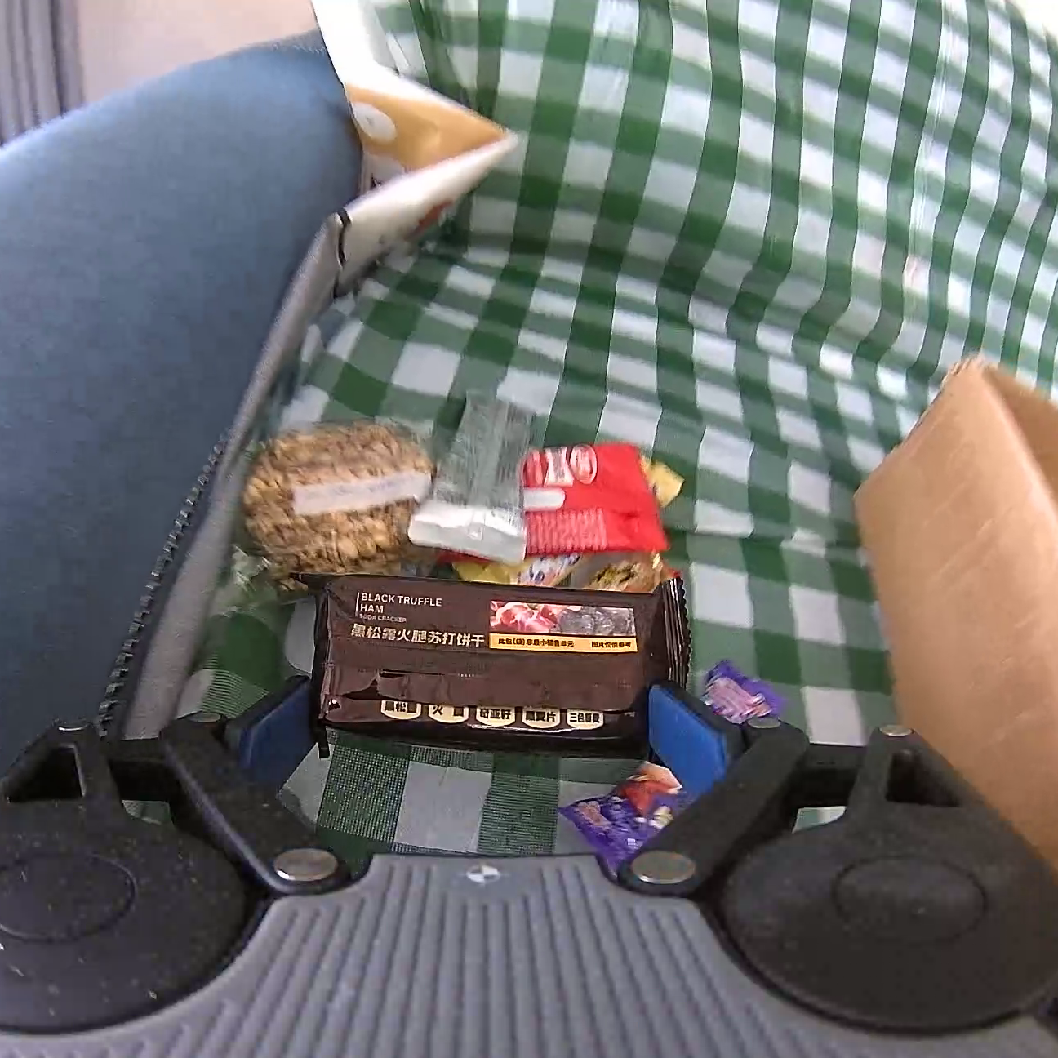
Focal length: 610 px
Prompt: If both were the same real size, which would look smaller in the photo: the silver packet at (469, 514) or the dark brown cracker packet at (483, 665)?
Response: the silver packet

Prompt: First claim: the dark brown cracker packet at (483, 665) is closer to the camera than the silver packet at (469, 514). Second claim: the silver packet at (469, 514) is closer to the camera than the dark brown cracker packet at (483, 665). Which should be accepted, the first claim or the second claim?
Response: the first claim

